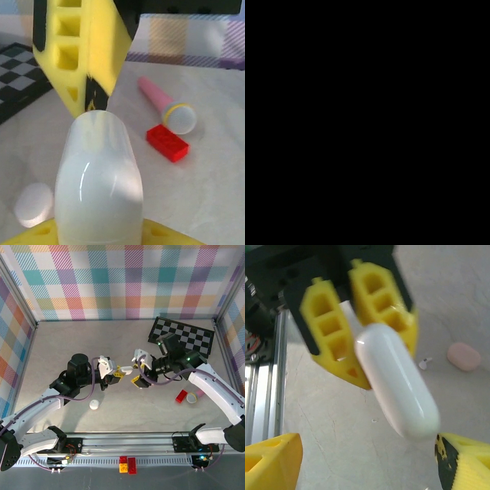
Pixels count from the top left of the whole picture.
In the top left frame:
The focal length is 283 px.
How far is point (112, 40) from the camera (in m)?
0.125
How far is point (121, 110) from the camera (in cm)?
53.4
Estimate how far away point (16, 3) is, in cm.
74.0
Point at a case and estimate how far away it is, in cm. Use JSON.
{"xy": [98, 196], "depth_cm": 5.7}
